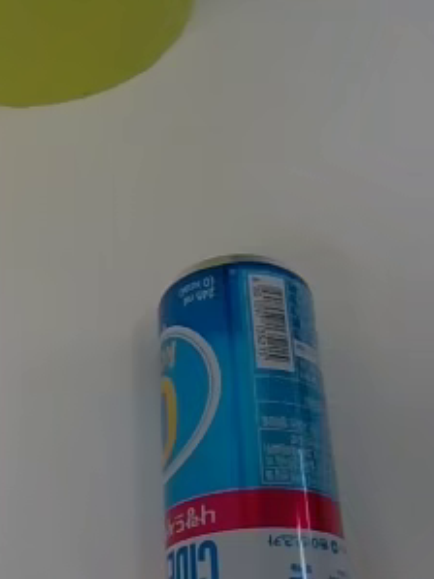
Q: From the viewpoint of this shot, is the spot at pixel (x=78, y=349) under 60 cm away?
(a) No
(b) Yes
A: b
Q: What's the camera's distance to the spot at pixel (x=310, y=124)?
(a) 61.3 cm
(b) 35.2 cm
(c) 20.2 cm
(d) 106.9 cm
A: b
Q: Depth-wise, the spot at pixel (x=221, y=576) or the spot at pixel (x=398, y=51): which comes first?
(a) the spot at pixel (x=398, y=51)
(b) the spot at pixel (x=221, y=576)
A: b
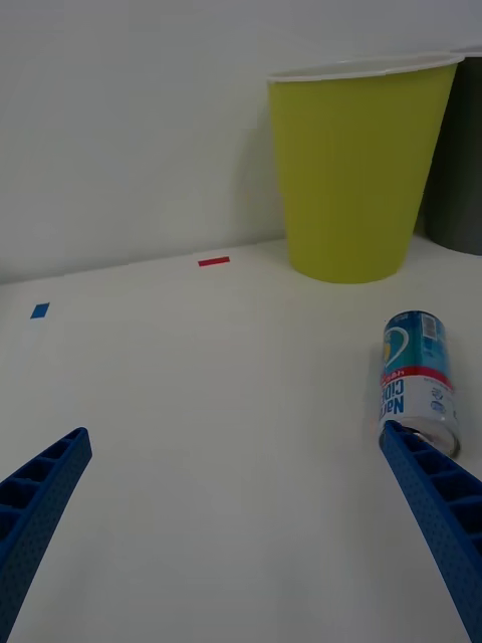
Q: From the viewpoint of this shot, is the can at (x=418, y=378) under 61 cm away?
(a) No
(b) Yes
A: b
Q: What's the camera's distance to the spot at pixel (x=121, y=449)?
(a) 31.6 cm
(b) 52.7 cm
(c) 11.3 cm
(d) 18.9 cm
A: a
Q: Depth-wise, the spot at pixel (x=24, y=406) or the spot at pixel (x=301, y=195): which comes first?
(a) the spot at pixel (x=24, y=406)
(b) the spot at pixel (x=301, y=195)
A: a
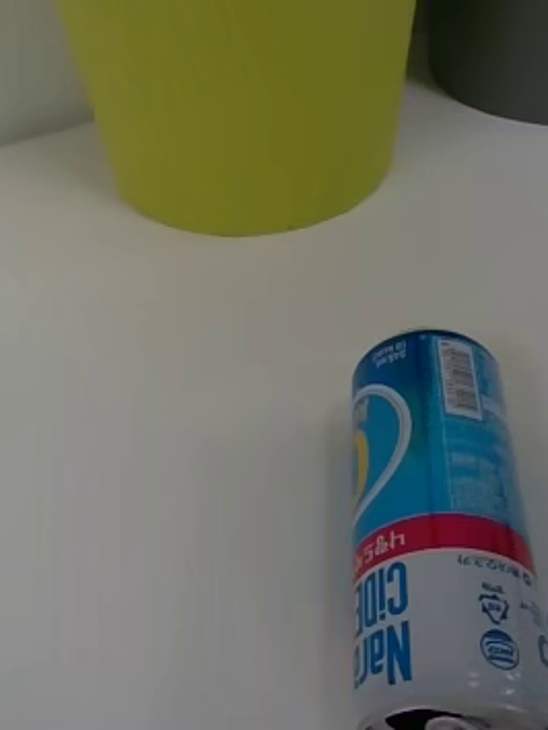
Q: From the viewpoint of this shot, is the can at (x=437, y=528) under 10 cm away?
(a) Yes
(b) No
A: b
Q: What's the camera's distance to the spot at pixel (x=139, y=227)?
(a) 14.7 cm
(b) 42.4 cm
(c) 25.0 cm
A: b
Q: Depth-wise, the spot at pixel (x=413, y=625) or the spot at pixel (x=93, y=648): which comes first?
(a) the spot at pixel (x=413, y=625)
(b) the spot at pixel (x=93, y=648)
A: a
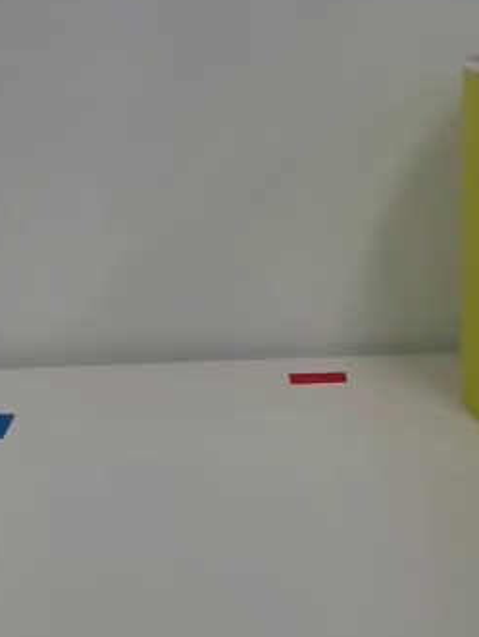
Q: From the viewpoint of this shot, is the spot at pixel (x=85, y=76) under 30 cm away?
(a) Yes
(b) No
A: b
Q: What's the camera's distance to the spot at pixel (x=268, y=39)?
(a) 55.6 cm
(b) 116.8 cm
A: a
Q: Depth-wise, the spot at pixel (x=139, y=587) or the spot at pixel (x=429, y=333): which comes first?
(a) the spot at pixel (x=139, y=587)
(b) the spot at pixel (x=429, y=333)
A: a
